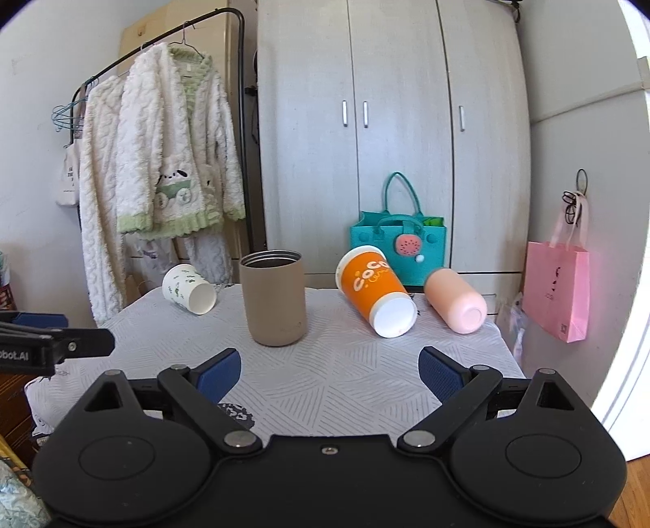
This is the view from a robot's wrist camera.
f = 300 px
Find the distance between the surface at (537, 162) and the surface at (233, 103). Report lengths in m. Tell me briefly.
approx 1.226 m
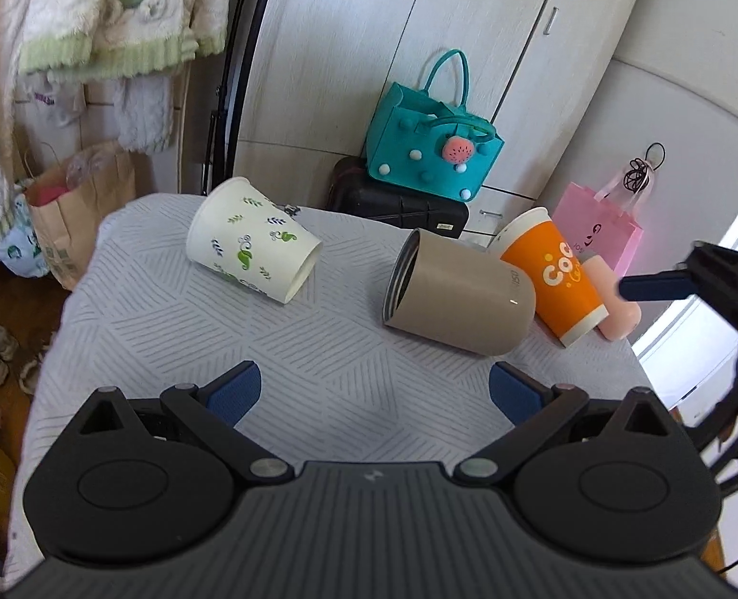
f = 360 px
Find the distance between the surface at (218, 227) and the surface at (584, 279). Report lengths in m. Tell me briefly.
approx 0.330 m
